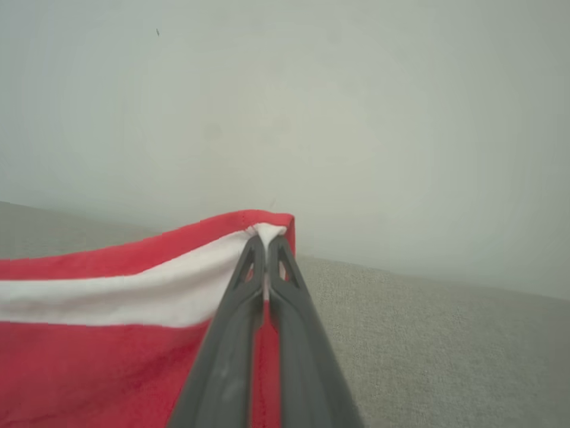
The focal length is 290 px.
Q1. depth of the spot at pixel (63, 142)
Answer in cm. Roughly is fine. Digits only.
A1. 57

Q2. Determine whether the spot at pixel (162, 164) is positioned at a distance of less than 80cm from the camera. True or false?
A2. True

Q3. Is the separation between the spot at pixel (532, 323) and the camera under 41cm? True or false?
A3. True

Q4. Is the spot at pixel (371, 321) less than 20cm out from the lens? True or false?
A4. False

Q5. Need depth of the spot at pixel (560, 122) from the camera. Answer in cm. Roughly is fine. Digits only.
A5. 39

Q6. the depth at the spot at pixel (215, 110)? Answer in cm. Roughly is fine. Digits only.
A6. 49

